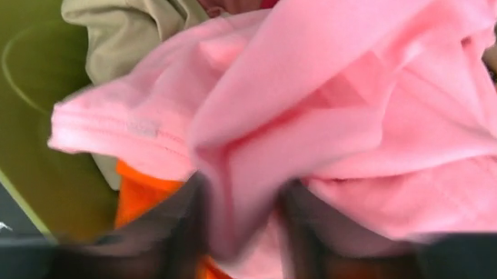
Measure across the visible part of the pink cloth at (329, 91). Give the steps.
Physical span ≈ 19.6 cm
Opposite edges: (49, 145), (481, 62)
Span in the image = sqrt((481 - 49)^2 + (145 - 62)^2) = 440 px
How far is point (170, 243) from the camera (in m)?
0.075
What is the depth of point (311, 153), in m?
0.122
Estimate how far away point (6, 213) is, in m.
0.378
